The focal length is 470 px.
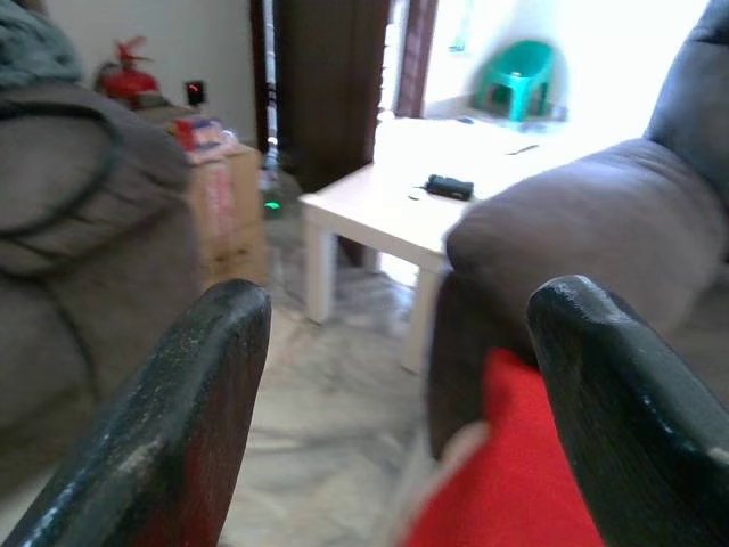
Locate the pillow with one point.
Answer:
[513, 478]

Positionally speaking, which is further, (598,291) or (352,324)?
(352,324)

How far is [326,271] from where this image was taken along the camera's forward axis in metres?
1.07

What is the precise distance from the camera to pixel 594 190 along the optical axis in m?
0.61

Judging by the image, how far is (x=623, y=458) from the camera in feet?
0.22

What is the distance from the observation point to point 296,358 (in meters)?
1.06

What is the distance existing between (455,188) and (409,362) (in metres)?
0.41

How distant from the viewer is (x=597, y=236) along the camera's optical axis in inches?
20.63

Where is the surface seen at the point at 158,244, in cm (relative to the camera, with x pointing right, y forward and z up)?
(-32.1, 70.9, 4.3)

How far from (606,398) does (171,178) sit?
0.67 meters

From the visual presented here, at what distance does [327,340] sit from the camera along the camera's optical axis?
1.11m

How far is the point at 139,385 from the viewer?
6.1 centimetres

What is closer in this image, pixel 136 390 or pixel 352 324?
pixel 136 390

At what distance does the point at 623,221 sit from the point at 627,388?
0.58 metres

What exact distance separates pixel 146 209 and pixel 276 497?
0.54 metres

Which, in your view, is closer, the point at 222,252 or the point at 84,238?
the point at 84,238

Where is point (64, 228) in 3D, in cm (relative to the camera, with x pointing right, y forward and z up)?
(-36.4, 55.1, 5.3)

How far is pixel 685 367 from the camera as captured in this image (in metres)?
0.07
